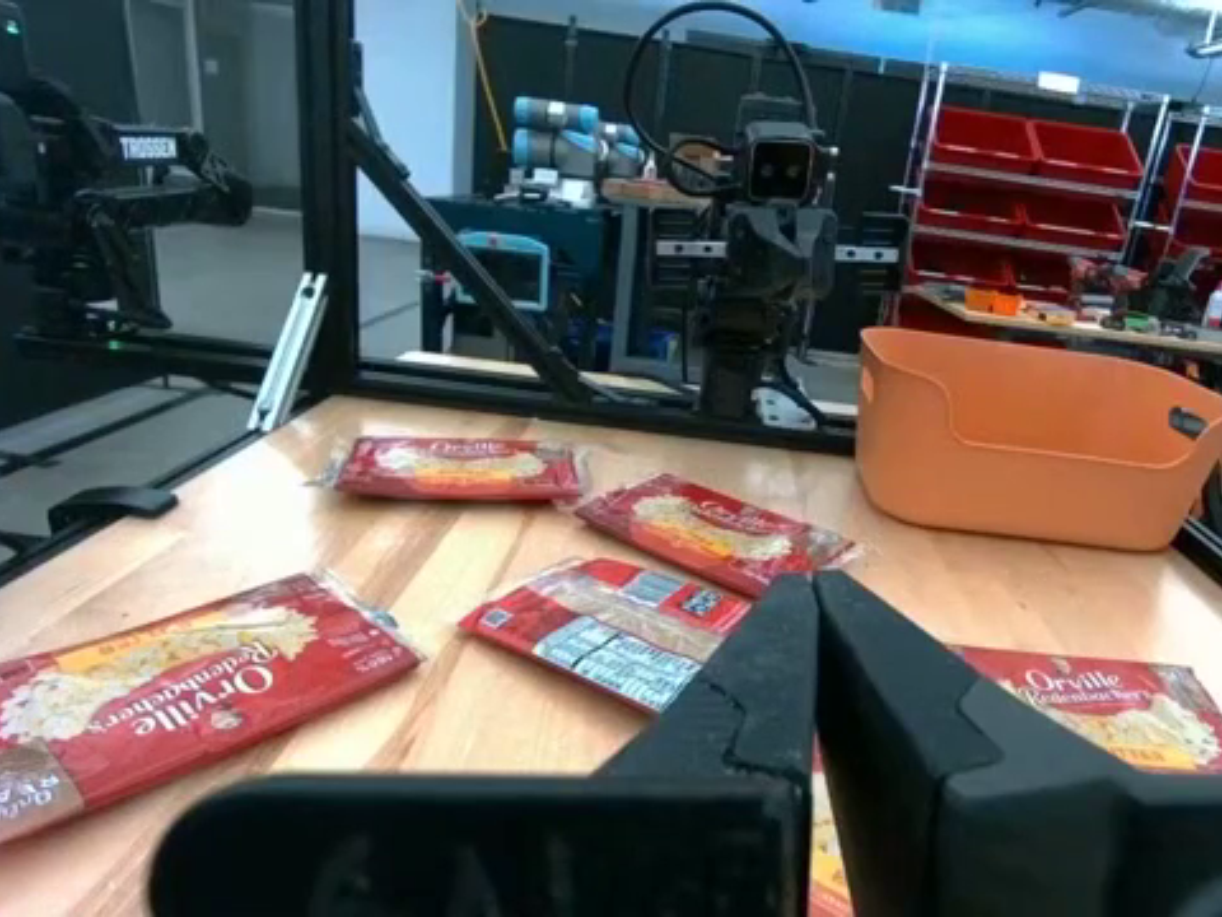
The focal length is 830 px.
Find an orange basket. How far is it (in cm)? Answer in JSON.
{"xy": [1103, 431], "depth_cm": 72.6}
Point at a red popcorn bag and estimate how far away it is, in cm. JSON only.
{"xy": [54, 729], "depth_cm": 29.4}
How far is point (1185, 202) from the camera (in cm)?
389.6
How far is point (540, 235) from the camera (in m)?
2.648
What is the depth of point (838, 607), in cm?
9.2
